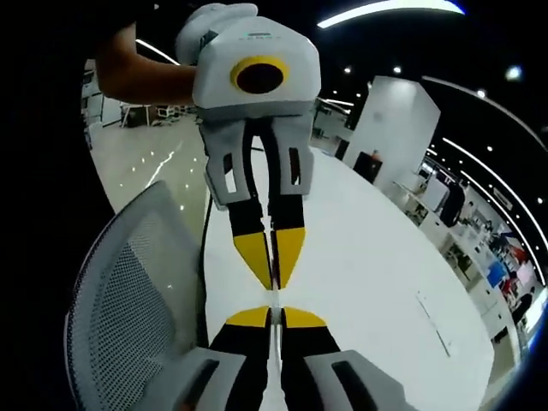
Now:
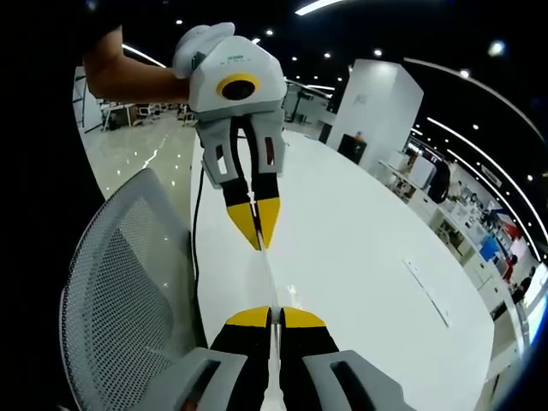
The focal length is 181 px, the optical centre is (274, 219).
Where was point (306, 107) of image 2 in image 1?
[324, 121]
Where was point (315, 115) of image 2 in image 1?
[333, 130]
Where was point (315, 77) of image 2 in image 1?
[334, 92]
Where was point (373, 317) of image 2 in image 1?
[377, 345]
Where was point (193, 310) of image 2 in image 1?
[198, 327]
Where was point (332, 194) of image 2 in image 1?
[346, 216]
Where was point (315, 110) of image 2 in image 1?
[333, 126]
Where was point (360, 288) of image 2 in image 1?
[366, 316]
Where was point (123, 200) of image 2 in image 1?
[134, 212]
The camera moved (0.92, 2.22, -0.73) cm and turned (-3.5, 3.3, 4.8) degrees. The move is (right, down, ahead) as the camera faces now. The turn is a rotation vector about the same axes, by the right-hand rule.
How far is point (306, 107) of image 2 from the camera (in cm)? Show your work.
Same point in image 1: (324, 121)
Lens distortion: too large to triangulate
Depth ≈ 466.3 cm
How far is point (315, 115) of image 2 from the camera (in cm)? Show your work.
Same point in image 1: (333, 130)
Lens distortion: too large to triangulate
Depth ≈ 453.9 cm
